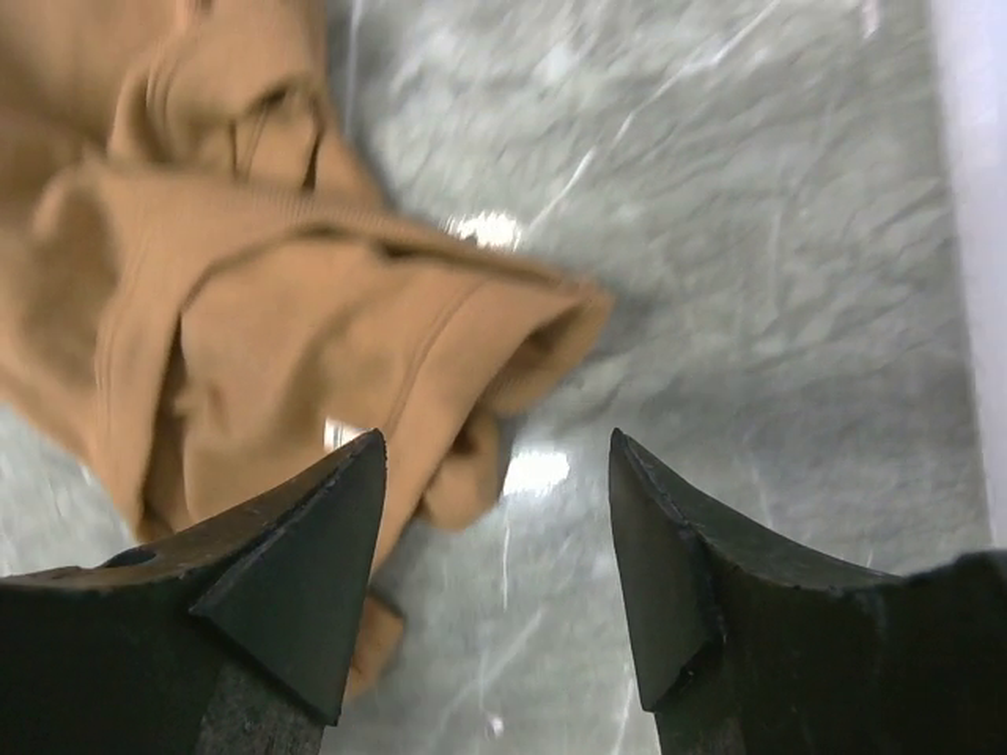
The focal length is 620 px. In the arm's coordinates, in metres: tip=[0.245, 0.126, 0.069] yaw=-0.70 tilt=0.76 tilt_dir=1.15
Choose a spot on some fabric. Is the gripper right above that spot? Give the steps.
Fabric: pixel (217, 294)
Going straight down, the gripper lands at: (547, 402)
Offset right in the picture: about -0.097 m
Offset up in the picture: about 0.036 m
Picture right, in the arm's axes = (cos(yaw), sin(yaw)) = (cos(-0.70), sin(-0.70)) = (0.765, -0.644)
Picture up, in the arm's axes = (-sin(yaw), cos(yaw)) = (0.644, 0.765)
Move = offset right * picture right + offset up * picture up = -0.097 * (0.765, -0.644) + 0.036 * (0.644, 0.765) = (-0.051, 0.090) m
Target = tip + move = (0.245, 0.126) + (-0.051, 0.090) = (0.194, 0.216) m
Length of the move = sqrt((-0.051)^2 + 0.090^2) = 0.103 m
Lined up (within 0.02 m)? 0.103 >= 0.02, so no
